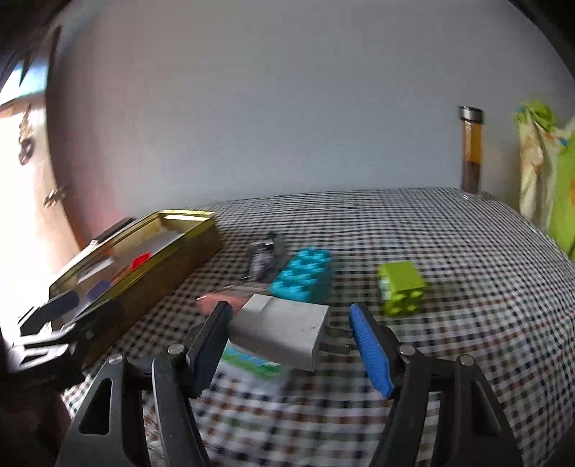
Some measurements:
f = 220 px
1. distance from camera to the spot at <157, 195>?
About 57.2 centimeters from the camera.
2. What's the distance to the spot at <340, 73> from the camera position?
Its depth is about 35.2 centimeters.
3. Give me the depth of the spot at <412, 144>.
Approximately 40.7 centimeters.
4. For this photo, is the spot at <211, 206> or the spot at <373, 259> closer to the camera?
Going with the spot at <373, 259>.
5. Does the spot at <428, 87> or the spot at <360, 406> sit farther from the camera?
My answer is the spot at <428, 87>.
